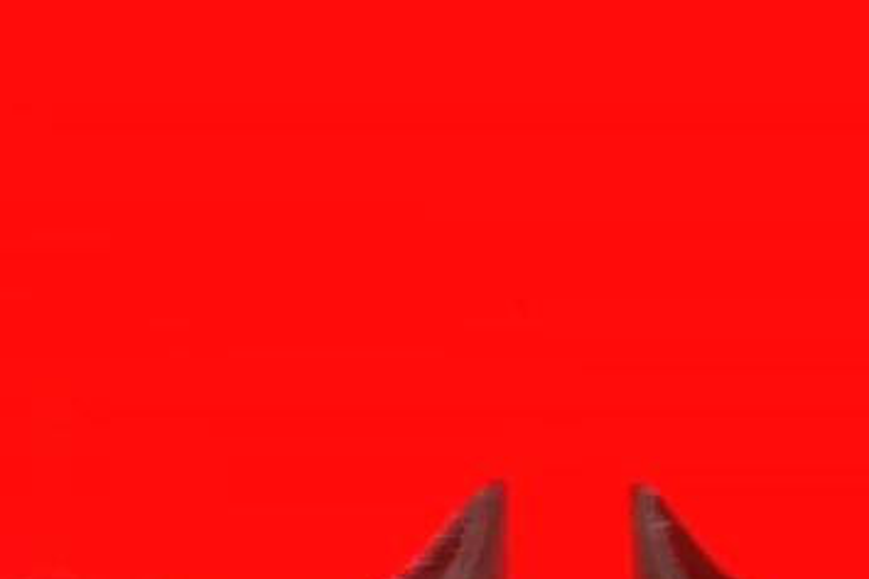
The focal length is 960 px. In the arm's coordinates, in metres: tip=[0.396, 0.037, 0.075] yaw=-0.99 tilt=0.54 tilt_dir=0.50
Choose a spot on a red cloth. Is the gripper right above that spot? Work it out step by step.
Red cloth: pixel (295, 163)
Going straight down, the gripper lands at: (554, 389)
Offset right in the picture: about -0.049 m
Offset up in the picture: about 0.048 m
Picture right, in the arm's axes = (cos(yaw), sin(yaw)) = (cos(-0.99), sin(-0.99)) = (0.549, -0.836)
Picture up, in the arm's axes = (-sin(yaw), cos(yaw)) = (0.836, 0.549)
Move = offset right * picture right + offset up * picture up = -0.049 * (0.549, -0.836) + 0.048 * (0.836, 0.549) = (0.013, 0.067) m
New position = tip + move = (0.396, 0.037) + (0.013, 0.067) = (0.409, 0.104) m
Length of the move = sqrt(0.013^2 + 0.067^2) = 0.068 m
Lined up (within 0.02 m)? 0.068 >= 0.02, so no
